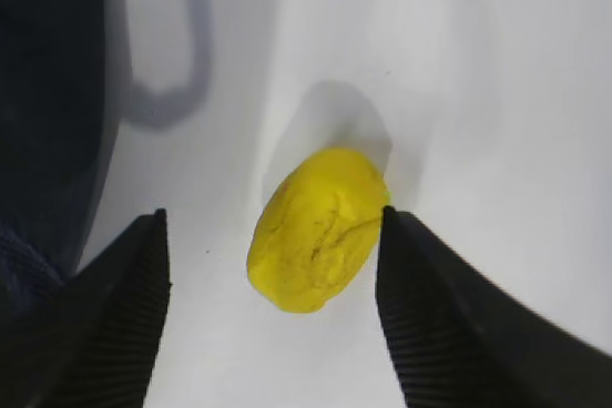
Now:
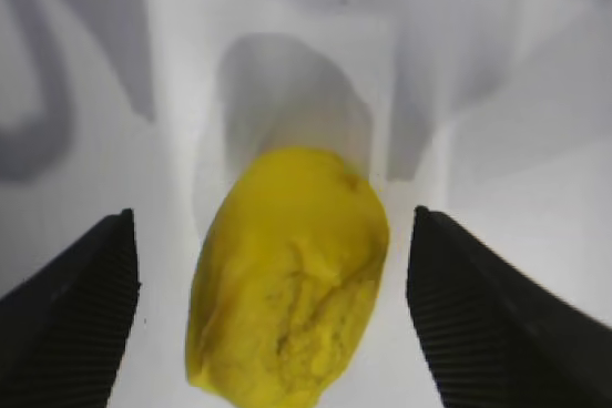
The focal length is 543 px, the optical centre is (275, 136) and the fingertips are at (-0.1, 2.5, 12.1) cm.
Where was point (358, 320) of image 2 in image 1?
[358, 257]
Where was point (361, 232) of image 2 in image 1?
[375, 200]
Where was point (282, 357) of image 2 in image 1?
[313, 261]
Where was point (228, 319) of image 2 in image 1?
[288, 231]
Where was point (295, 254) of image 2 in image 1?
[336, 200]
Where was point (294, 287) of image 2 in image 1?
[331, 220]
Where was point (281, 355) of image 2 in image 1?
[313, 260]
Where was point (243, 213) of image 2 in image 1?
[310, 172]
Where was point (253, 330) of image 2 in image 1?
[301, 241]
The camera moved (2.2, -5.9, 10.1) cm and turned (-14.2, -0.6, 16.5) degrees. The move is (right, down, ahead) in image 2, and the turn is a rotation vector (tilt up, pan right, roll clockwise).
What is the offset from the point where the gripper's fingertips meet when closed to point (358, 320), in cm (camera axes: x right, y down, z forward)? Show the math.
Same point in image 1: (358, 257)
Lens distortion: small
Corrected for the turn = (358, 257) rotated by (14.2, 0.6, -16.5) degrees = (374, 94)
Disparity in y = 94 - 320 = -226 px
Pixels from centre = 94 - 136 = -42 px
Depth = (focal length * move down - pixels from centre * move ahead) / disparity = (543 * (-5.9) - (-42) * 10.1) / (-226) = (-3203.7 - (-424.2)) / (-226) = -2779.5 / (-226) = 12.3 cm
Right of the camera = (x - centre x) * depth / focal length = (358 - 275) * 12.3 / 543 = 1.9 cm
Down from the camera = (y - centre y) * depth / focal length = (320 - 136) * 12.3 / 543 = 4.2 cm
Offset = (right, down, depth) - fingertips = (1.9, 4.2, 12.3) - (-0.1, 2.5, 12.1) = (2.0, 1.7, 0.2) cm
Between the fingers? maybe
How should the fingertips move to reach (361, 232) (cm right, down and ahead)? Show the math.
Same point in image 1: (375, 200)
Lens distortion: small
Corrected for the turn = (375, 200) rotated by (14.2, 0.6, -16.5) degrees = (376, 34)
Disparity in y = 34 - 232 = -198 px
Pixels from centre = 34 - 136 = -102 px
Depth = (focal length * move down - pixels from centre * move ahead) / disparity = (543 * (-5.9) - (-102) * 10.1) / (-198) = (-3203.7 - (-1030.2)) / (-198) = -2173.5 / (-198) = 11.0 cm
Right of the camera = (x - centre x) * depth / focal length = (361 - 275) * 11.0 / 543 = 1.7 cm
Down from the camera = (y - centre y) * depth / focal length = (232 - 136) * 11.0 / 543 = 1.9 cm
Offset = (right, down, depth) - fingertips = (1.7, 1.9, 11.0) - (-0.1, 2.5, 12.1) = (1.8, -0.6, -1.1) cm
Between the fingers? maybe
